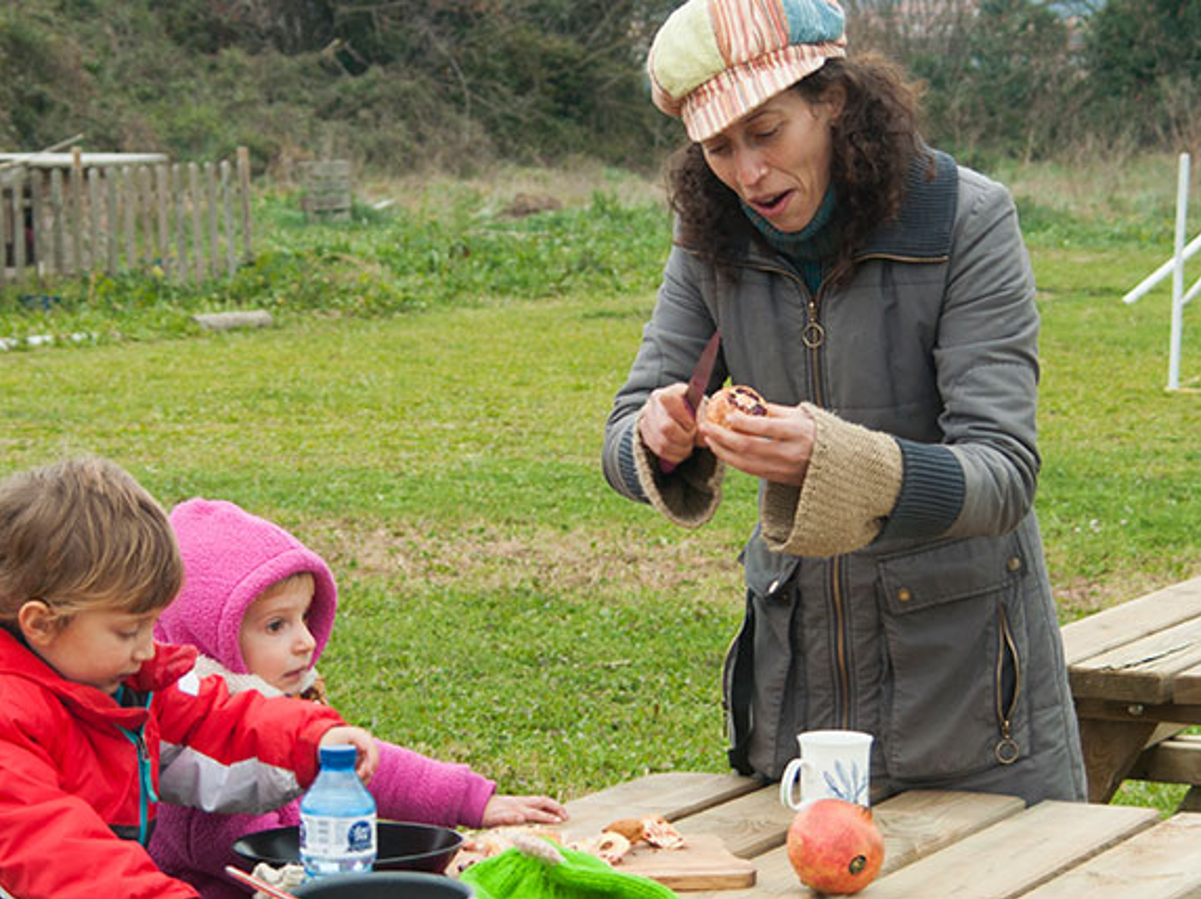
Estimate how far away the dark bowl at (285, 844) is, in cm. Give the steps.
Edge pixels: (233, 844), (460, 848)
Physical size ≈ 27.7 cm
Size in pixels = √((460 - 233)² + (848 - 844)²) = 227 px
Focal length ≈ 2010 px
Depth = focal length · physical size / size in pixels = 2010 · 27.7 / 227 = 245.3 cm
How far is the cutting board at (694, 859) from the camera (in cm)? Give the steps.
Edge pixels: (615, 866), (750, 863)
Physical size ≈ 17.5 cm
Size in pixels = √((750 - 615)² + (866 - 863)²) = 135 px
Depth = focal length · physical size / size in pixels = 2010 · 17.5 / 135 = 260.6 cm
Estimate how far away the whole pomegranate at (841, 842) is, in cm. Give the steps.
Edge pixels: (785, 846), (885, 846)
Physical size ≈ 12.2 cm
Size in pixels = 885 - 785 = 100 px
Depth = focal length · physical size / size in pixels = 2010 · 12.2 / 100 = 245.2 cm
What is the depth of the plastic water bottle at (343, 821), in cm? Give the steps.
Edge pixels: (337, 744), (337, 876)
Physical size ≈ 15.1 cm
Size in pixels = 876 - 744 = 132 px
Depth = focal length · physical size / size in pixels = 2010 · 15.1 / 132 = 229.9 cm
